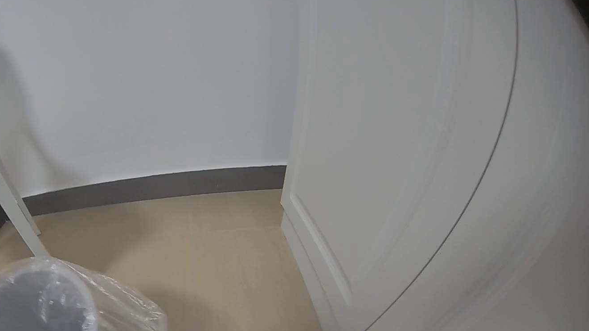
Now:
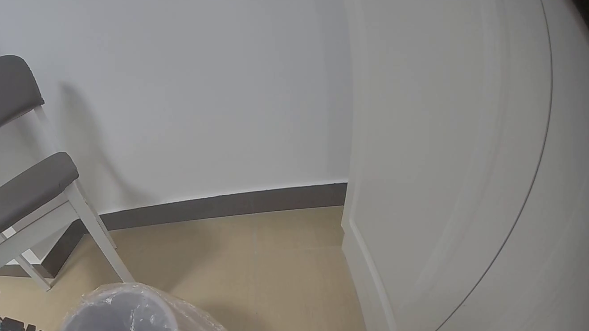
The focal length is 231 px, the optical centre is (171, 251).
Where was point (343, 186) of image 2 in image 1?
[282, 169]
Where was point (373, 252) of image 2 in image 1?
[318, 223]
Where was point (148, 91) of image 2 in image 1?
[83, 57]
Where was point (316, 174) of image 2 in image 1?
[254, 156]
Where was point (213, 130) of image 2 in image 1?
[148, 103]
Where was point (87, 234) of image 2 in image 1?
[6, 218]
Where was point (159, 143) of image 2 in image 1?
[89, 115]
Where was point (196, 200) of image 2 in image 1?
[127, 180]
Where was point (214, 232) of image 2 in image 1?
[147, 214]
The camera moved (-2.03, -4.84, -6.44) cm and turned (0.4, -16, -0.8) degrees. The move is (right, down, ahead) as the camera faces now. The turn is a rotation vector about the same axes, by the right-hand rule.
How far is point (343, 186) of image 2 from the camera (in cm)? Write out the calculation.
In image 1: (282, 169)
Lens distortion: too large to triangulate
Estimated depth ≈ 65.1 cm
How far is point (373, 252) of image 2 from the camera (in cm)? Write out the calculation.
In image 1: (318, 223)
Lens distortion: too large to triangulate
Estimated depth ≈ 36.4 cm
